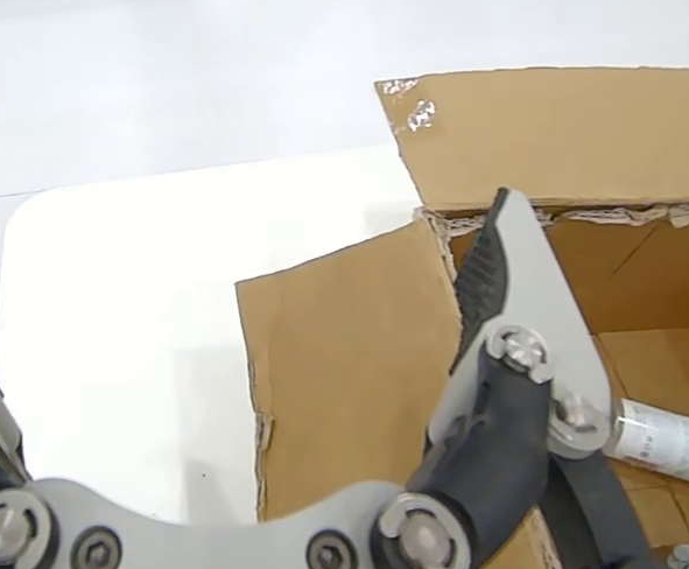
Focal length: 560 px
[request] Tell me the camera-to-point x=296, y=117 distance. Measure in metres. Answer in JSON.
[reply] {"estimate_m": 1.58}
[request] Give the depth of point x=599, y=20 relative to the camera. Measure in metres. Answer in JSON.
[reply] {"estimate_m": 2.06}
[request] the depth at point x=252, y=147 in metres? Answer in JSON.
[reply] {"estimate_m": 1.49}
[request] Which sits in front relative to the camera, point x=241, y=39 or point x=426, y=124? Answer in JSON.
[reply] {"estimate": "point x=426, y=124"}
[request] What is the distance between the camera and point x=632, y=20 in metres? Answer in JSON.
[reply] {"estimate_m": 2.09}
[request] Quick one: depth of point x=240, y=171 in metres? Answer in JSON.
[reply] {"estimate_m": 0.52}
